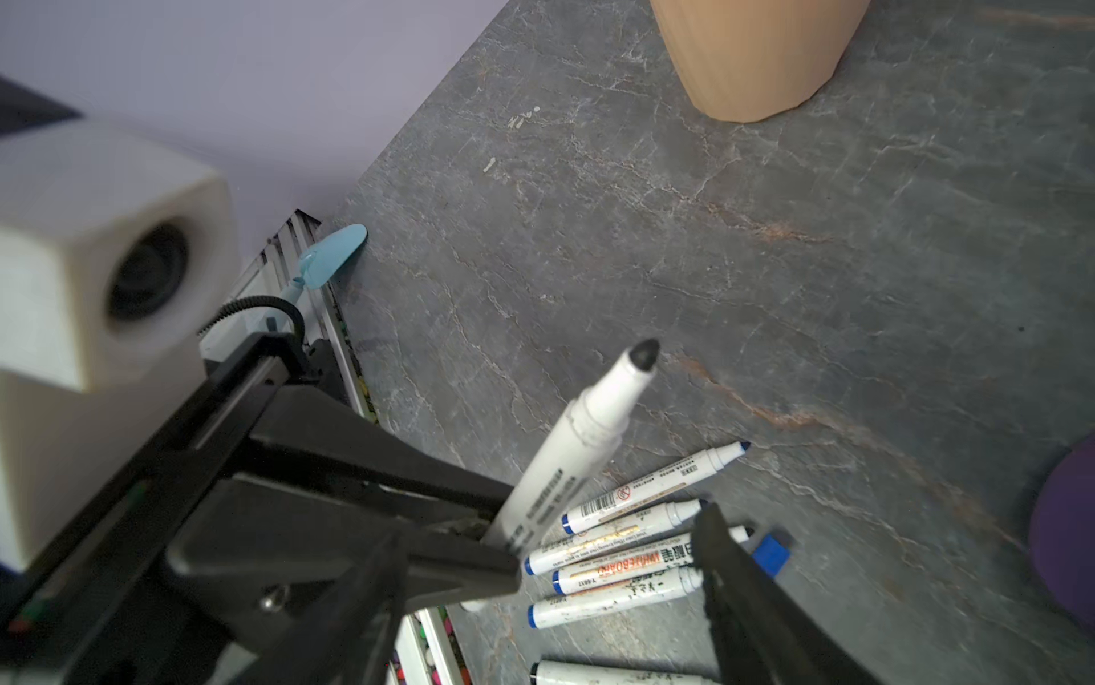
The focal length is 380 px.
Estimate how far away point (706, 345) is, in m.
0.254
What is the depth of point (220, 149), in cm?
44.5
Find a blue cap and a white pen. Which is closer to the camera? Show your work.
Blue cap: at (770, 552), depth ≈ 20.3 cm
White pen: at (686, 472), depth ≈ 22.7 cm
Comparison: 20.3 < 22.7
Closer: blue cap
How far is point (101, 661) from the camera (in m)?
0.074
